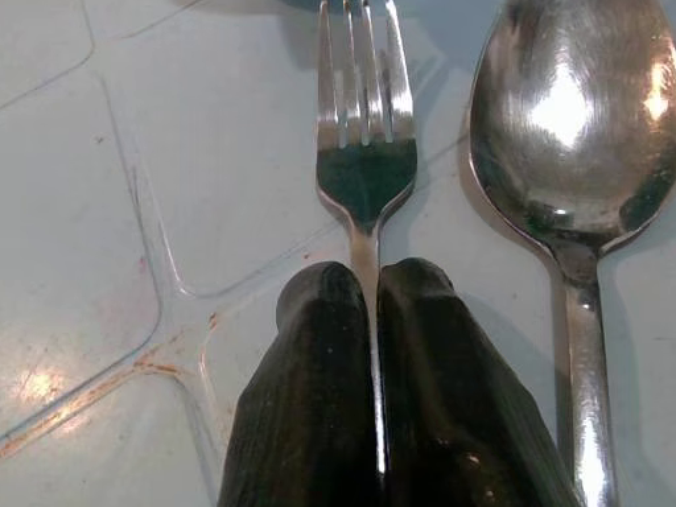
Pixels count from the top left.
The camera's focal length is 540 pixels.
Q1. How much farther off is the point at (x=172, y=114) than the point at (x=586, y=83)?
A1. 38 mm

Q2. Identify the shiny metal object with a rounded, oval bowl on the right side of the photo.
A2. It is a metal spoon.

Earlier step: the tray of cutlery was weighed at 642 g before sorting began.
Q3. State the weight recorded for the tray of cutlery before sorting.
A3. 642 g

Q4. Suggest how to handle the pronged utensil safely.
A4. Grip the handle, keeping the prongs clear

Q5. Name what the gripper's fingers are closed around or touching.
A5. The fork's handle

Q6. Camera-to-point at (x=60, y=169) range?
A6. 142 mm

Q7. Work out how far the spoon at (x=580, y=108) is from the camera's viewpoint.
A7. 107 mm

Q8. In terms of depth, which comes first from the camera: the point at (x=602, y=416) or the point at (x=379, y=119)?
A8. The point at (x=602, y=416)

